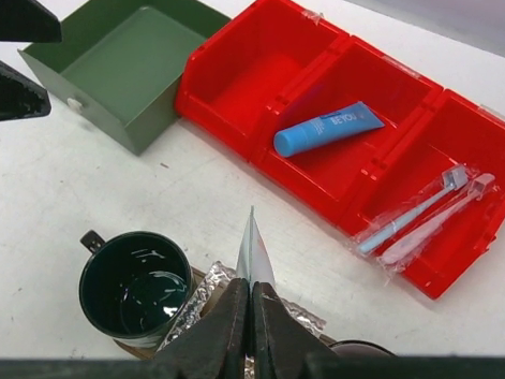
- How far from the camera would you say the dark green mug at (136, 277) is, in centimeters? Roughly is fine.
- 40cm.
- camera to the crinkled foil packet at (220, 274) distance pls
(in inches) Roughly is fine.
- 13in.
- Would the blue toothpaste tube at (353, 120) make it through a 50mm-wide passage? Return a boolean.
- True
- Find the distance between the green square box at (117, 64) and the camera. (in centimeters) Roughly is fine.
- 56cm.
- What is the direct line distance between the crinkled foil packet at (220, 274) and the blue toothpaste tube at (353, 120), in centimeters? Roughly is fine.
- 25cm.
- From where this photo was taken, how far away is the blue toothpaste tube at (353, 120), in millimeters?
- 474mm.
